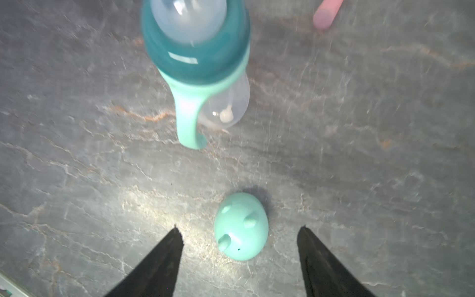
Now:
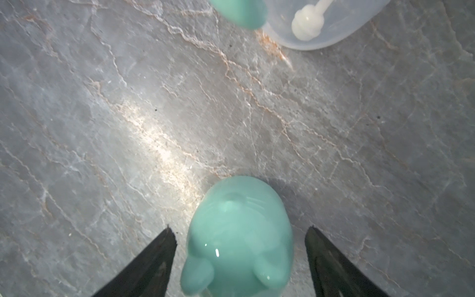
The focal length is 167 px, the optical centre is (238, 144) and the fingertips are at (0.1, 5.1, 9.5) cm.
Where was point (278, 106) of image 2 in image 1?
[230, 152]
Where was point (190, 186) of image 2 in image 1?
[204, 215]
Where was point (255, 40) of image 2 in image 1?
[207, 129]
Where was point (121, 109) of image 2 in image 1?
[153, 193]
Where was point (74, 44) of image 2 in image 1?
[117, 172]
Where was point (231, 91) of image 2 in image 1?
[205, 157]
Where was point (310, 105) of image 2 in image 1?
[245, 145]
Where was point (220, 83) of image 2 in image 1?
[199, 155]
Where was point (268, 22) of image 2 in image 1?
[209, 121]
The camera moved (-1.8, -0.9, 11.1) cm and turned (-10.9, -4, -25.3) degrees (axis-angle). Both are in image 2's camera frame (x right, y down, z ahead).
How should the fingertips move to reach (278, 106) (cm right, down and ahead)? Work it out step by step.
Same point in image 1: (230, 152)
Lens distortion: small
Without the rotation = (230, 152) rotated by (10.9, 4, 25.3) degrees = (246, 119)
Disparity in x = 246 - 278 = -32 px
Pixels from centre = 246 - 238 = 8 px
Depth = (focal length * move right - pixels from centre * move ahead) / disparity = (167 * (-1.8) - 8 * 11.1) / (-32) = (-300.6 - 88.8) / (-32) = -389.4 / (-32) = 12.2 cm
Right of the camera: about 2.9 cm
Down from the camera: about -2.6 cm
From the fingertips = (right, down, depth) - fingertips = (2.9, -2.6, 12.2) - (0.1, 5.1, 9.5) = (2.8, -7.7, 2.7) cm
Between the fingers? no
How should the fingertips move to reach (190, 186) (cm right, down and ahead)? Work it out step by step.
Same point in image 1: (204, 215)
Lens distortion: small, but non-square pixels can throw off triangulation
Estimated depth: about 12.6 cm
Right of the camera: about -3.7 cm
Down from the camera: about 3.0 cm
From the fingertips = (right, down, depth) - fingertips = (-3.7, 3.0, 12.6) - (0.1, 5.1, 9.5) = (-3.8, -2.1, 3.1) cm
Between the fingers? no
